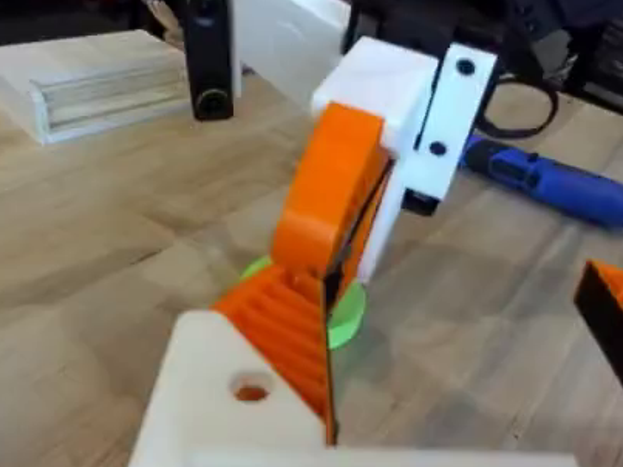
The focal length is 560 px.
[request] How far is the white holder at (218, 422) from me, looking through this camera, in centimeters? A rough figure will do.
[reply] That's 10 centimeters.
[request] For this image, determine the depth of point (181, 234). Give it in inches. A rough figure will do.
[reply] Around 18 inches.
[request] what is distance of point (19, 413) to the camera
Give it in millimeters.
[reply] 304 millimeters.
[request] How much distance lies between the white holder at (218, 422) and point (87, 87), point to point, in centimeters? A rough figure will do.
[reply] It's about 53 centimeters.
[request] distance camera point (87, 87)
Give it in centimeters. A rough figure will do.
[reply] 56 centimeters, roughly.
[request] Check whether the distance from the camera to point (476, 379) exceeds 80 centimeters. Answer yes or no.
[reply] no
